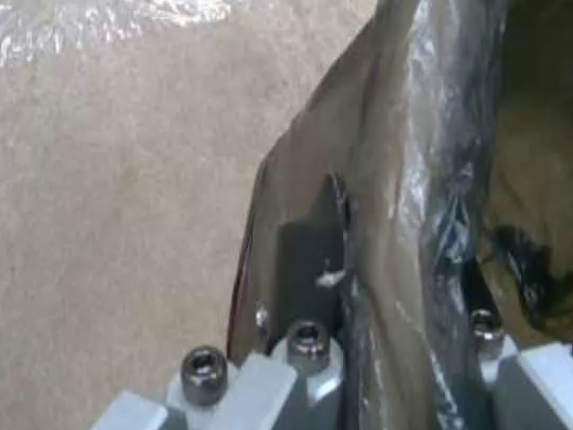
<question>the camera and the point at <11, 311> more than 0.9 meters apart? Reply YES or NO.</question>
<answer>NO.</answer>
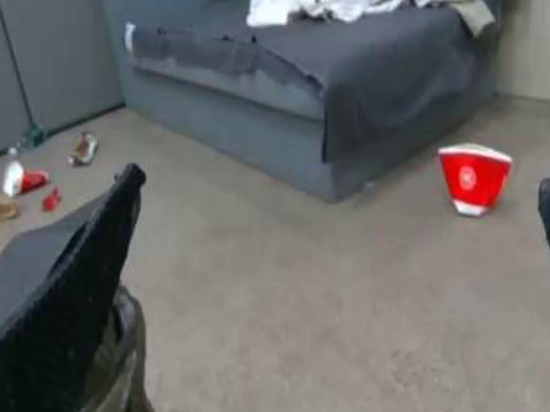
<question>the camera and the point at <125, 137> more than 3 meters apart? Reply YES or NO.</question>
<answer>NO.</answer>
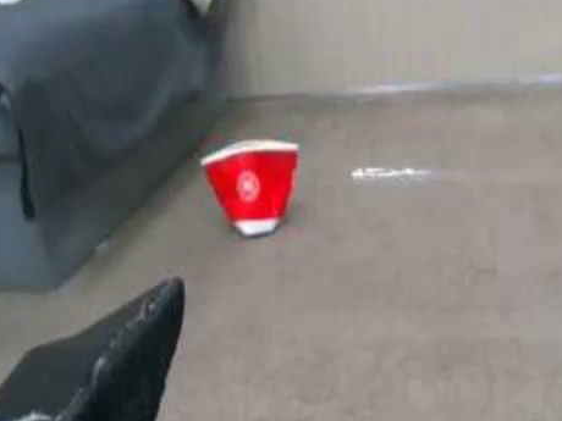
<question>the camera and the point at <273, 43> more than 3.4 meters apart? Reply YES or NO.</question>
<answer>NO.</answer>
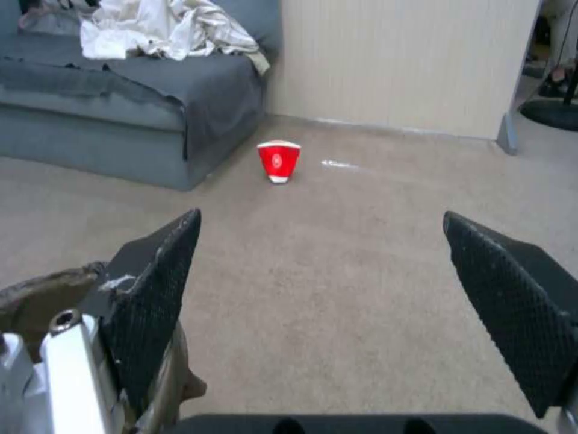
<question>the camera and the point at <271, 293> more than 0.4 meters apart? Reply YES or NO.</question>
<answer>YES.</answer>
